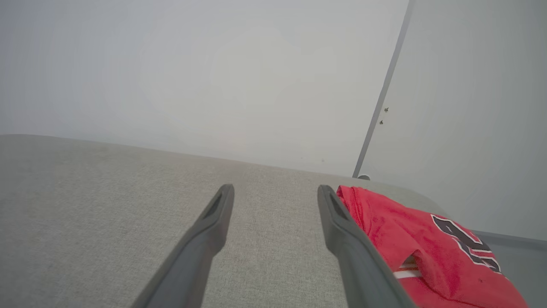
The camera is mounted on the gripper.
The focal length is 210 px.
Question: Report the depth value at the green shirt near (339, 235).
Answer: Green shirt not found

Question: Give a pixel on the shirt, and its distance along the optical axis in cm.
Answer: (427, 252), 22.7 cm

